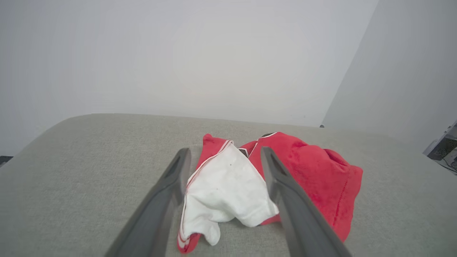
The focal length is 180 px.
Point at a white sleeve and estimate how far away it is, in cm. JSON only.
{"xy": [225, 187], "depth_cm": 20.9}
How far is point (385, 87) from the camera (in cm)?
76.7
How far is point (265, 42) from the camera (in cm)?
58.4
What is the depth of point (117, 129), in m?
0.390
